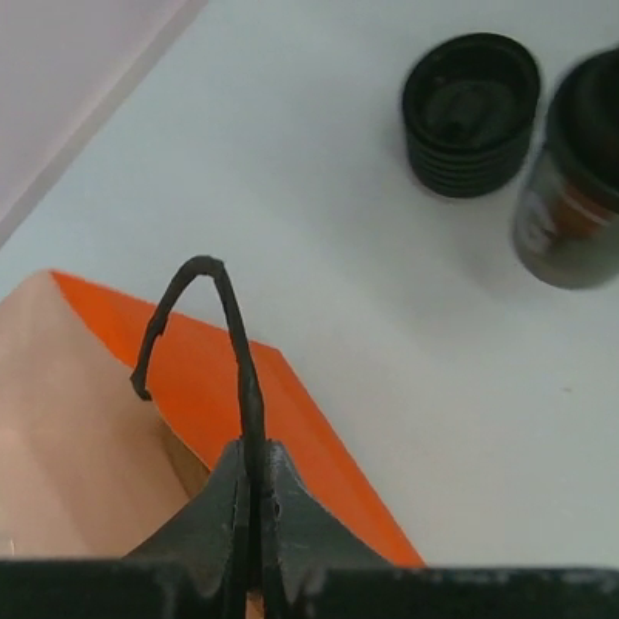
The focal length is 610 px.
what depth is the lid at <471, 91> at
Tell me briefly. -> The distance from the camera to the lid at <471, 91> is 40.9 centimeters.
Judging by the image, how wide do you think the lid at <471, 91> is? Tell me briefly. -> The real-world width of the lid at <471, 91> is close to 8.2 centimeters.
